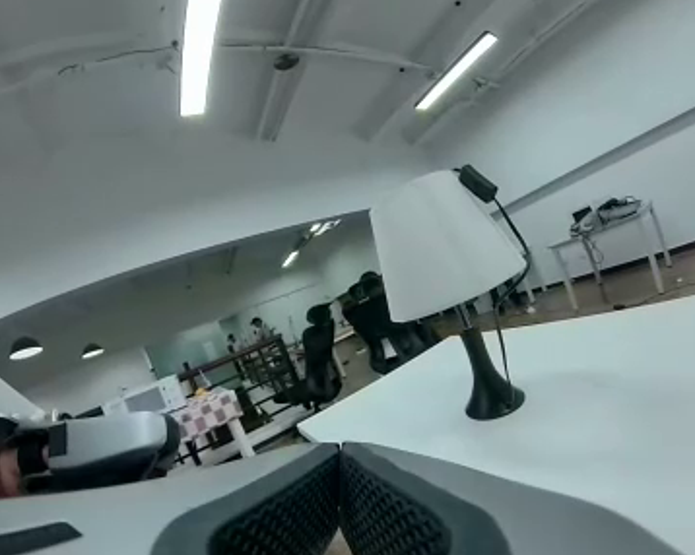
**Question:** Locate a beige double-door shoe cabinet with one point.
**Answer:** No beige double-door shoe cabinet in view

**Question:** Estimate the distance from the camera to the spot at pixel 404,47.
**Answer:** 293 cm

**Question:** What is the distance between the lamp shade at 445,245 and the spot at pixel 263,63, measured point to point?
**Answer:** 325 cm

